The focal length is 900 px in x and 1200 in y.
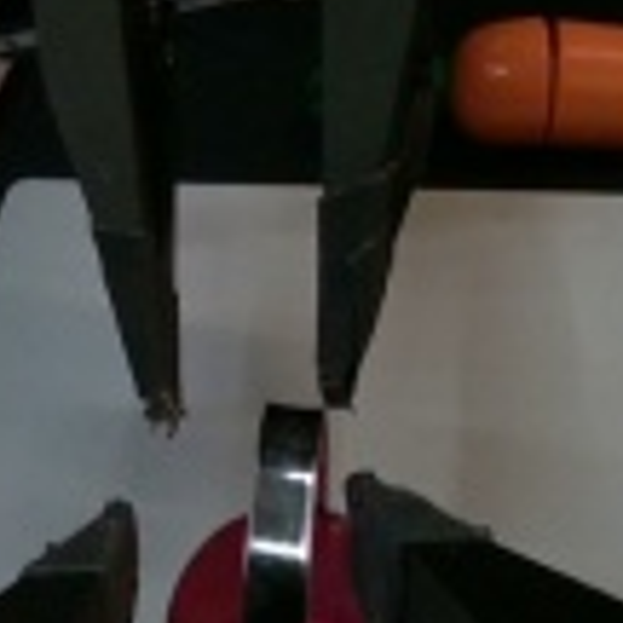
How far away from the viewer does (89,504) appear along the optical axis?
26.7cm

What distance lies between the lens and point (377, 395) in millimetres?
295

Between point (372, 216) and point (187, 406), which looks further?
point (187, 406)

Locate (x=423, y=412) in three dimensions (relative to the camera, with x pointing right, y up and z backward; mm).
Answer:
(35, -24, -290)

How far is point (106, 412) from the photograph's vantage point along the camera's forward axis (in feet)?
0.953

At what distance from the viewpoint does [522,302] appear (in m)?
0.320

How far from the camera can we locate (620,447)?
0.923 feet

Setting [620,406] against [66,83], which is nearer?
[66,83]

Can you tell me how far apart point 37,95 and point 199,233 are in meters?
0.120

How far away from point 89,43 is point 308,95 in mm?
230

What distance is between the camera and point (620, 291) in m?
0.323

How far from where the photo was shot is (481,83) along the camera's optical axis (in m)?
0.354

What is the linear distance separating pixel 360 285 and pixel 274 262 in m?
0.154

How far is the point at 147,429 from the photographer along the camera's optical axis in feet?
0.938

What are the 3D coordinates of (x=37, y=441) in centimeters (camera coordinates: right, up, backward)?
(-8.8, -3.1, -28.3)

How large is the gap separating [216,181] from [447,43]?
128 mm

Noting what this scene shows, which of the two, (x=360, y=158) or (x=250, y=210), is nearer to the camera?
(x=360, y=158)
